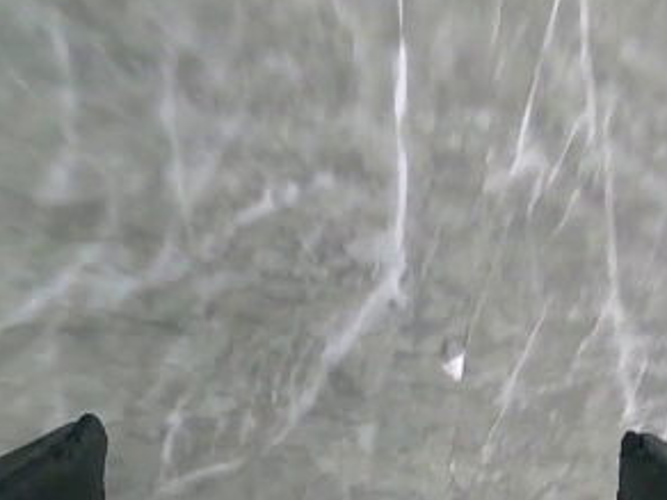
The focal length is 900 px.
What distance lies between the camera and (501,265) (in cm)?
36.1

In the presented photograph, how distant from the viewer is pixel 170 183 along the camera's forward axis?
30.4 cm

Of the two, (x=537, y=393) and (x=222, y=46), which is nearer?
(x=222, y=46)

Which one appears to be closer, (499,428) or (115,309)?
(115,309)

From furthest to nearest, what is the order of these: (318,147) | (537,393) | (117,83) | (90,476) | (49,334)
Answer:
(537,393) > (318,147) > (117,83) > (49,334) > (90,476)

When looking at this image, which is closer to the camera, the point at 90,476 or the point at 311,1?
the point at 90,476

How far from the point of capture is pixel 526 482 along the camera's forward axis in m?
0.35

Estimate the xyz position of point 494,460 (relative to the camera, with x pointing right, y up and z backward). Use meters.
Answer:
(0.063, -0.082, -0.342)

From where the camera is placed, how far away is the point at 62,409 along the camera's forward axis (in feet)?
0.90

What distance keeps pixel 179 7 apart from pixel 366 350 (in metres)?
0.14

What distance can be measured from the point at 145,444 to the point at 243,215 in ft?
0.28

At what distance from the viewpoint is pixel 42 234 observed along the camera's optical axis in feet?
0.93

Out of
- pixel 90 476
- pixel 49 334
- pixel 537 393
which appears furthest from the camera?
pixel 537 393

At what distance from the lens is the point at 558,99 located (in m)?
0.39

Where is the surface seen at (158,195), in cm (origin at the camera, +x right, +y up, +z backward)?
(-5.7, 1.7, -30.2)

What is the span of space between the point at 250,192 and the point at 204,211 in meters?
0.02

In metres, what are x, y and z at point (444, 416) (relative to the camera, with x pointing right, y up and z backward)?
(0.042, -0.064, -0.335)

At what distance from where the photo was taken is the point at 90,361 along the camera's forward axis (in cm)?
28.1

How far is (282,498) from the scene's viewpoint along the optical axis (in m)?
0.30

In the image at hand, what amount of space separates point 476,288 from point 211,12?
0.464 feet

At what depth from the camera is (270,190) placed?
320 mm

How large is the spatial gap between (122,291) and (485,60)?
0.592 feet

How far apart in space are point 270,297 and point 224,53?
8.7 cm
